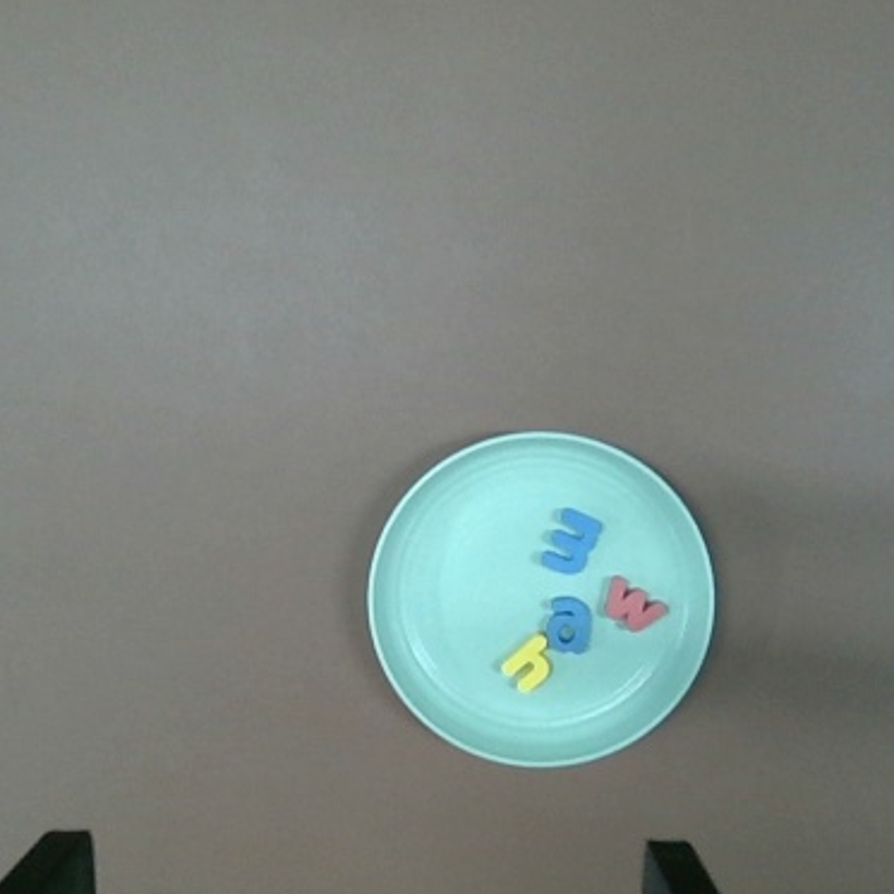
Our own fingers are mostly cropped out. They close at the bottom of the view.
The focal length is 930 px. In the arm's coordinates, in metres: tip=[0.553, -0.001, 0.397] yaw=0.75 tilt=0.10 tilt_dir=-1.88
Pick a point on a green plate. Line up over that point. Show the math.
Green plate: pixel (461, 586)
Where the gripper would land: (468, 547)
Error right in the picture ≈ -0.006 m
Error up in the picture ≈ -0.024 m
Picture right, in the arm's axes = (cos(yaw), sin(yaw)) = (cos(0.75), sin(0.75)) = (0.732, 0.682)
Picture up, in the arm's axes = (-sin(yaw), cos(yaw)) = (-0.682, 0.732)
Move = error right × picture right + error up × picture up = -0.006 × (0.732, 0.682) + (-0.024) × (-0.682, 0.732) = (0.012, -0.022) m
New position = tip + move = (0.553, -0.001) + (0.012, -0.022) = (0.565, -0.023) m
Distance to move = √(0.012² + (-0.022)²) = 0.025 m
Already lined up (within 0.02 m)? 0.025 ≥ 0.02, so no
